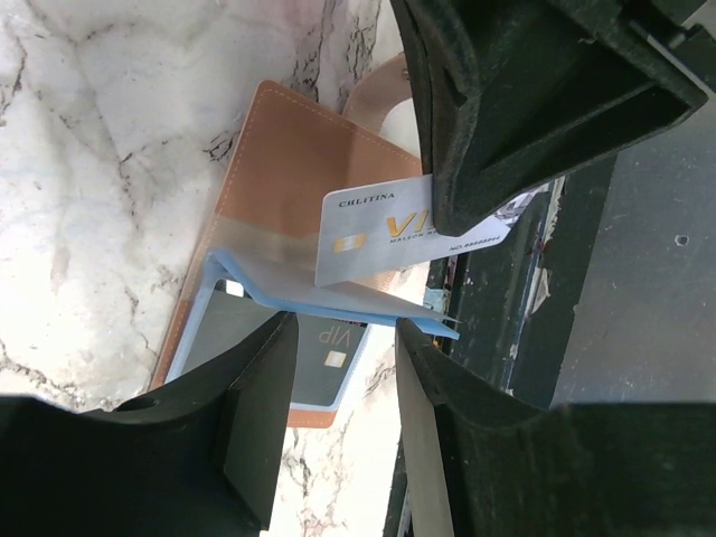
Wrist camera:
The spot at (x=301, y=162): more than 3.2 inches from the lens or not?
yes
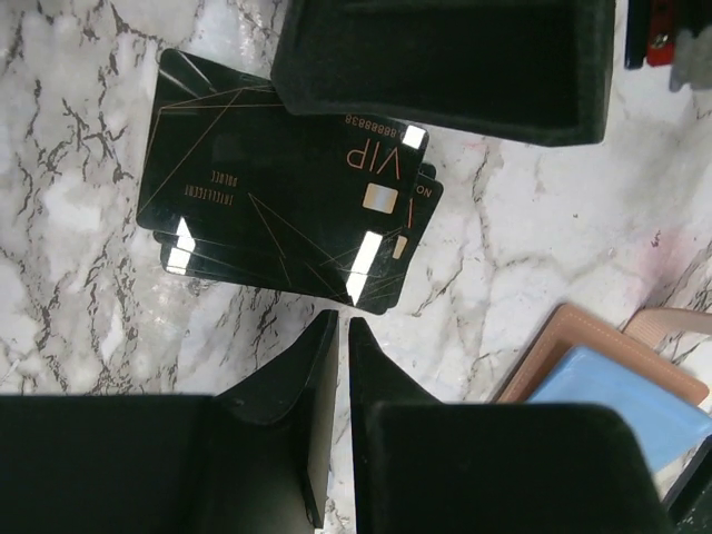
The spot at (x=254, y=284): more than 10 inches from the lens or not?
no
